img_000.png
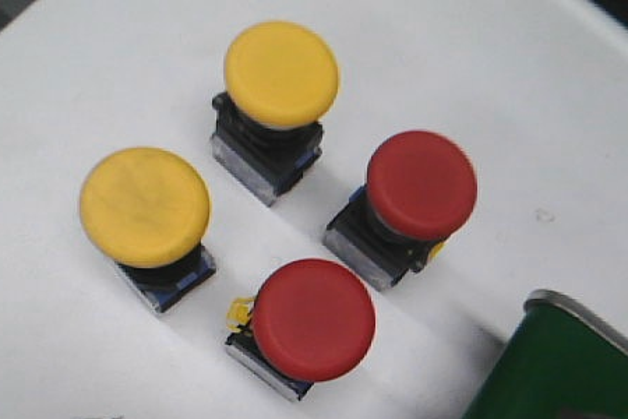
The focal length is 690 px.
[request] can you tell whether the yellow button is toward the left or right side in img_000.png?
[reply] left
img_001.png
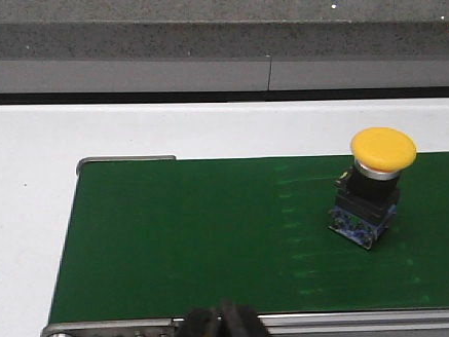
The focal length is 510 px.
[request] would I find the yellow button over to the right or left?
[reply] right
